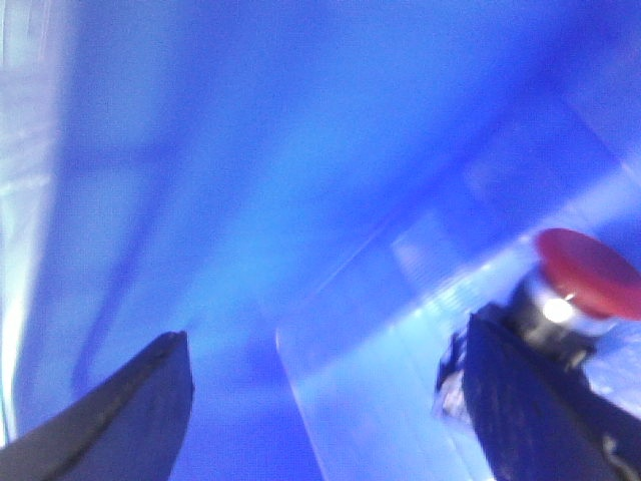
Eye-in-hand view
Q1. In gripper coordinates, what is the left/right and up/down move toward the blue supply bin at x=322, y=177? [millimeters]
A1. left by 2, then up by 25

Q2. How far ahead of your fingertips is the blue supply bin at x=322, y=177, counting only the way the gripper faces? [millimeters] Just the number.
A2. 77

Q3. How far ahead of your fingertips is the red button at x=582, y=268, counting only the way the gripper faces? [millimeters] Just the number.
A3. 42

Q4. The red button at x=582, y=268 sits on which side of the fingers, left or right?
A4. right

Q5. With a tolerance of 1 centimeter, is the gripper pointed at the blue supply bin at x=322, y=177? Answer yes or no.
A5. No.

